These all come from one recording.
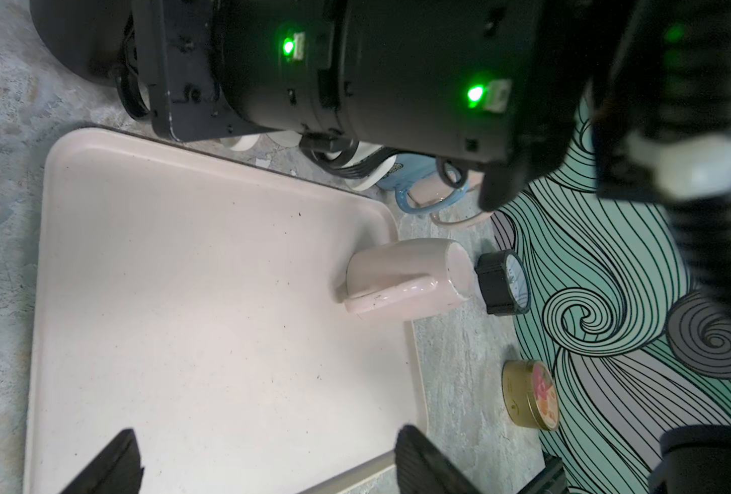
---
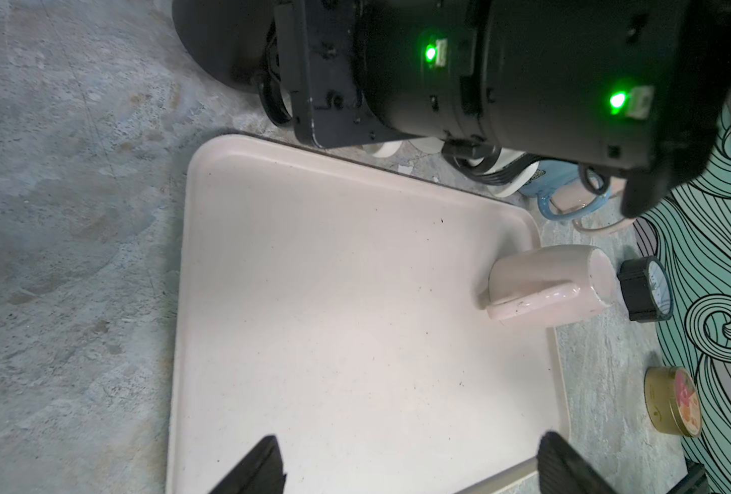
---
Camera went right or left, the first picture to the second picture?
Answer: Left.
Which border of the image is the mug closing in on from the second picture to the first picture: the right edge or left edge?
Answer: Left edge.
